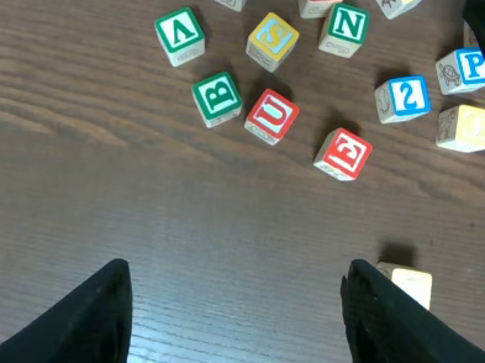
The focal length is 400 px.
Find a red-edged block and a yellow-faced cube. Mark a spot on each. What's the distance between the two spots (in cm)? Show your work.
Red-edged block: pixel (273, 115), depth ≈ 30.1 cm
Yellow-faced cube: pixel (273, 37), depth ≈ 31.1 cm
Difference in the image plane ≈ 6.1 cm
Depth difference = 31.1 − 30.1 = 1.0 cm
Total distance = √(difference in the image plane² + depth difference²) = √(6.1² + 1.0²) = 6.2 cm
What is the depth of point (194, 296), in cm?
30.7
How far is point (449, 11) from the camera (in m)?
0.356
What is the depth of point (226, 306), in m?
0.307
